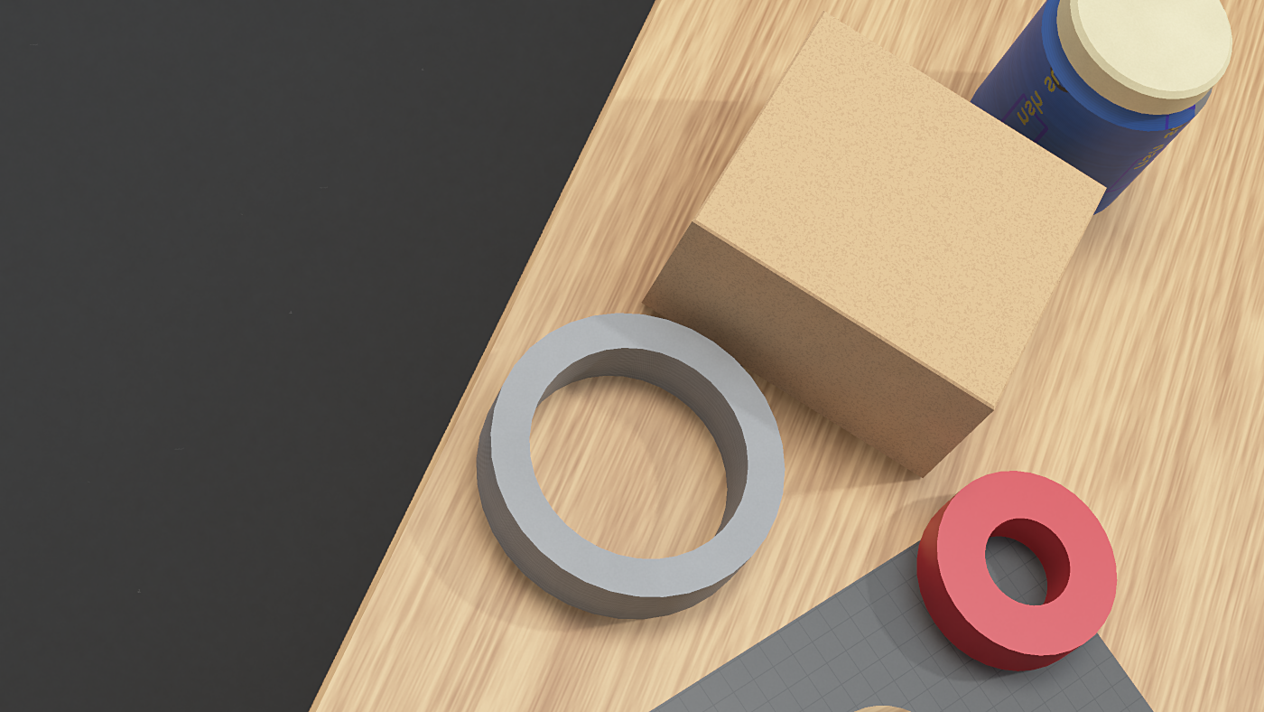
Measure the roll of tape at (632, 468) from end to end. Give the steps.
Actual size ~ 10.1 cm
Endpoints: (499, 392), (761, 542)
Size in the image = sqrt((761 - 499)**2 + (542 - 392)**2) = 302 px
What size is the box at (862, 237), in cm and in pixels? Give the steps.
Actual size ~ 11.8 cm
Endpoints: (732, 156), (1027, 341)
Size in the image = sqrt((1027 - 732)**2 + (341 - 156)**2) = 348 px
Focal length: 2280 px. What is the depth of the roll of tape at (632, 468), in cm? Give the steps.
Distance = focal length * actual size / size in the image = 2280 * 10.1 / 302 = 76.3 cm
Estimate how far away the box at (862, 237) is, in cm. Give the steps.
Distance = focal length * actual size / size in the image = 2280 * 11.8 / 348 = 77.3 cm
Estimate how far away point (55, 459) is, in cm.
147.4
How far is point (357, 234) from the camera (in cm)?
159.8
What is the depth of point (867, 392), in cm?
78.8
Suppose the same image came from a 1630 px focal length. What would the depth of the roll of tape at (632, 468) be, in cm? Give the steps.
Distance = focal length * actual size / size in the image = 1630 * 10.1 / 302 = 54.5 cm
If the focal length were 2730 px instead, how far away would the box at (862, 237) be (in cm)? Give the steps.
Distance = focal length * actual size / size in the image = 2730 * 11.8 / 348 = 92.6 cm
